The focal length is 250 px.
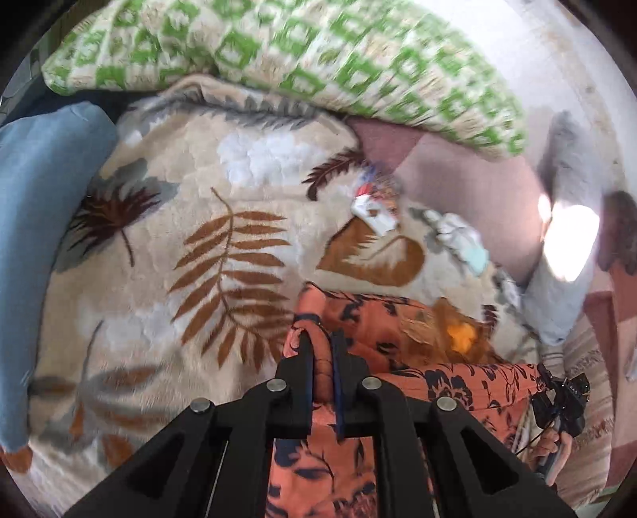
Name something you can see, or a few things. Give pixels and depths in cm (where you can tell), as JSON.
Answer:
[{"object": "blue pillow", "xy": [36, 199]}, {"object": "cream leaf-patterned blanket", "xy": [159, 239], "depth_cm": 17.8}, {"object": "green-and-cream patterned pillow", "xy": [319, 52]}]

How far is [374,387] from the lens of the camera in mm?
73

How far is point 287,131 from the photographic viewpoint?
10.18 inches

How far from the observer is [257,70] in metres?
0.18

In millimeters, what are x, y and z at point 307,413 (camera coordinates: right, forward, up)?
(-3, 68, -44)

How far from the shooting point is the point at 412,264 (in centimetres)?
31.6

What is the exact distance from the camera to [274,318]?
207 mm

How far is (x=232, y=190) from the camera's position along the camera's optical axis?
221 mm

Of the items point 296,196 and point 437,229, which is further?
point 437,229

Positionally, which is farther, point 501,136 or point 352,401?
point 501,136

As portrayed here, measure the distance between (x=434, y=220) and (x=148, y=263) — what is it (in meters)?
0.40

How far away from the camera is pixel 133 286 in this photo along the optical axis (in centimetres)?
15.8

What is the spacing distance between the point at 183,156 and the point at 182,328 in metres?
0.17

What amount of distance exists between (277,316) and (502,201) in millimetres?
444

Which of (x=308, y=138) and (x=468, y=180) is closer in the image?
(x=308, y=138)

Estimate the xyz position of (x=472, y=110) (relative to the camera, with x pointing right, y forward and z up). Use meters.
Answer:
(0.186, 0.199, 0.196)

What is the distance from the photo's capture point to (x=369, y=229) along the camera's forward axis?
29.9cm

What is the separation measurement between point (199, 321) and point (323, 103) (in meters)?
0.26
